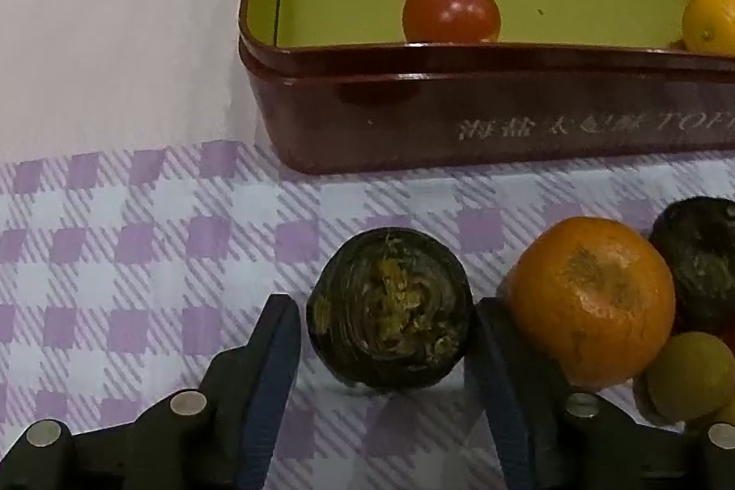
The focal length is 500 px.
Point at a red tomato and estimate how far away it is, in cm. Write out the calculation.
Pixel: (449, 9)
Opposite edges: (403, 9), (498, 9)
Span in pixels = 498 - 403 = 95 px
True span ≈ 2.9 cm
Distance from the camera = focal length * true span / span in pixels = 500 * 2.9 / 95 = 15.3 cm
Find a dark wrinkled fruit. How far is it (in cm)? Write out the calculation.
Pixel: (390, 304)
Opposite edges: (307, 308), (471, 308)
Span in pixels = 471 - 307 = 164 px
True span ≈ 3.7 cm
Distance from the camera = focal length * true span / span in pixels = 500 * 3.7 / 164 = 11.3 cm
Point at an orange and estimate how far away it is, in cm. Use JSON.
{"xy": [588, 290], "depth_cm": 9.9}
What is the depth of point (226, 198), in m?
0.14
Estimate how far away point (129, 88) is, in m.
0.16
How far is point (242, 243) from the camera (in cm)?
13.6
